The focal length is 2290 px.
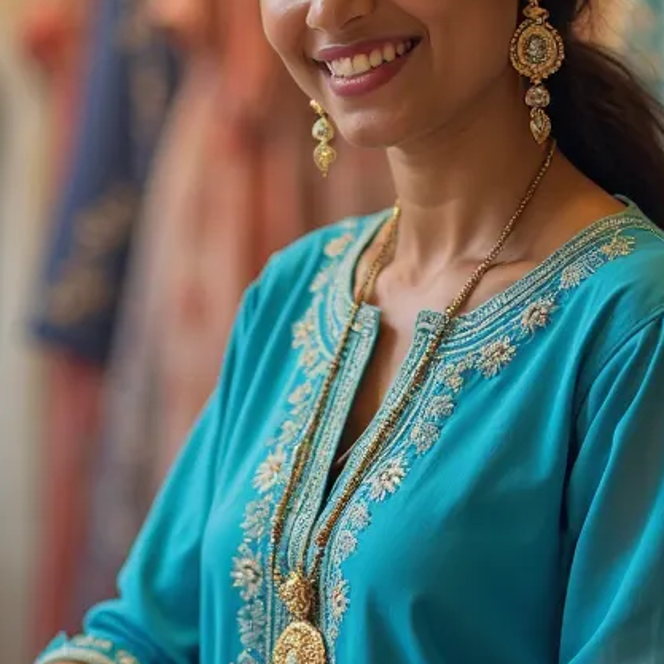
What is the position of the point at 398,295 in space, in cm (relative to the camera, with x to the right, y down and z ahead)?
(5, -3, 163)

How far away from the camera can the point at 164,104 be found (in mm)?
3457

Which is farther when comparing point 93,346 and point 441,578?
point 93,346

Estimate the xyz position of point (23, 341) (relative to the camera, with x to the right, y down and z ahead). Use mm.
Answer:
(-526, 16, 3909)

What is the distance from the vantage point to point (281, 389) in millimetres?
1681

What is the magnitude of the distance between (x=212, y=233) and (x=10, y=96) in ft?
2.67

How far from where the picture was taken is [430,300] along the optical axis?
1.59 metres

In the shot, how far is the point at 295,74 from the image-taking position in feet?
5.28

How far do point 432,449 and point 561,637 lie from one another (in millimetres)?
150

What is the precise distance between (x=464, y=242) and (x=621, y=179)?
0.13 meters

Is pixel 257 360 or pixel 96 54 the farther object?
pixel 96 54

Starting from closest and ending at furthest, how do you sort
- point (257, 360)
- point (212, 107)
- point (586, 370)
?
1. point (586, 370)
2. point (257, 360)
3. point (212, 107)

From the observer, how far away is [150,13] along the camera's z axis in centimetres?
328

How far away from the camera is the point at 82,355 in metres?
3.59

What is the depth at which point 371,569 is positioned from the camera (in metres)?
1.47

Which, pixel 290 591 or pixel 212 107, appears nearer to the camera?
pixel 290 591

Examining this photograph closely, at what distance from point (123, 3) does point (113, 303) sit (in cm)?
47

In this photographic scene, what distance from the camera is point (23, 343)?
3913 millimetres

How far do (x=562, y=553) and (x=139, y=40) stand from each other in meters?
2.14

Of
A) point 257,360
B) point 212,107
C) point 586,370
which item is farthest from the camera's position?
point 212,107

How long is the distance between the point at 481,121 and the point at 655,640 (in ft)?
1.32

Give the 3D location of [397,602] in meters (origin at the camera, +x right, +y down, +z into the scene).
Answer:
(0.04, 0.17, 1.46)

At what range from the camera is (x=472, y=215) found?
1.59m
